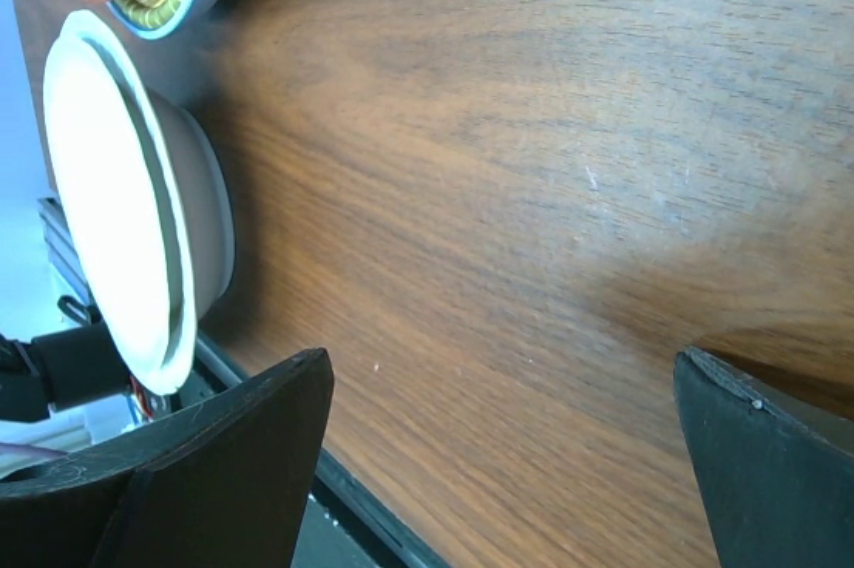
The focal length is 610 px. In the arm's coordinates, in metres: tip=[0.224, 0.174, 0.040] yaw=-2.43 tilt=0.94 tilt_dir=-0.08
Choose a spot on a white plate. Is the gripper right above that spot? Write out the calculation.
White plate: at (116, 201)
Spot straight below the gripper: (582, 329)
Gap right in the picture ≈ -0.285 m
Gap up in the picture ≈ 0.015 m
Picture right, in the arm's axes = (cos(yaw), sin(yaw)) = (cos(-2.43), sin(-2.43)) = (-0.757, -0.653)
Picture up, in the arm's axes = (-sin(yaw), cos(yaw)) = (0.653, -0.757)
Move = gap right × picture right + gap up × picture up = -0.285 × (-0.757, -0.653) + 0.015 × (0.653, -0.757) = (0.226, 0.175) m
New position = tip + move = (0.224, 0.174) + (0.226, 0.175) = (0.450, 0.349) m
Distance to move = √(0.226² + 0.175²) = 0.286 m
Lined up (within 0.02 m)? 0.286 ≥ 0.02, so no
